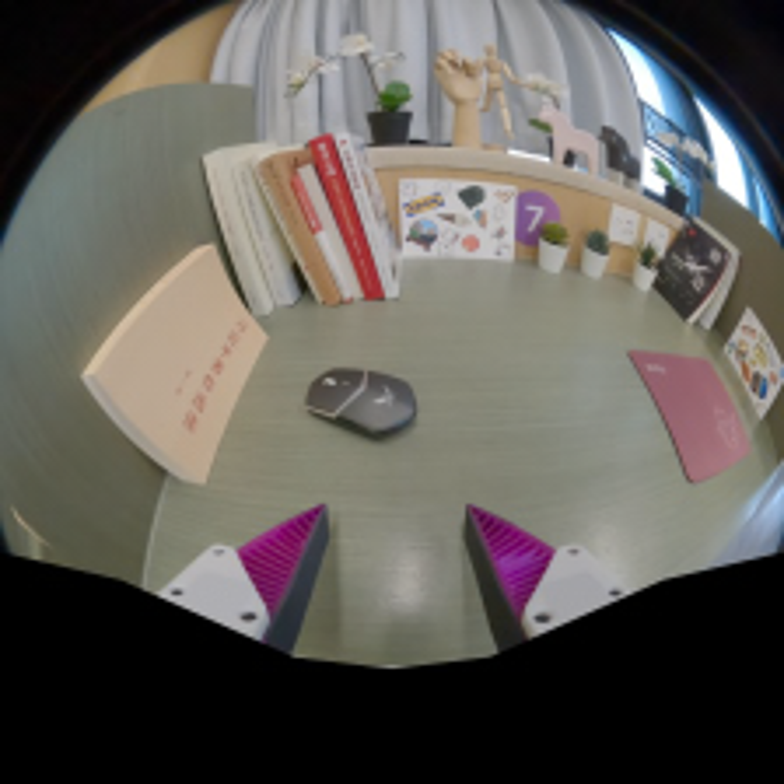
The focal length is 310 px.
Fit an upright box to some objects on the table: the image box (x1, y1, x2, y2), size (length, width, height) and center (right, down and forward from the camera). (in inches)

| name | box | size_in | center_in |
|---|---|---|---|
| black computer mouse | [304, 368, 416, 438] | [3.8, 2.1, 1.3] | [-1.1, 0.5, 10.8] |

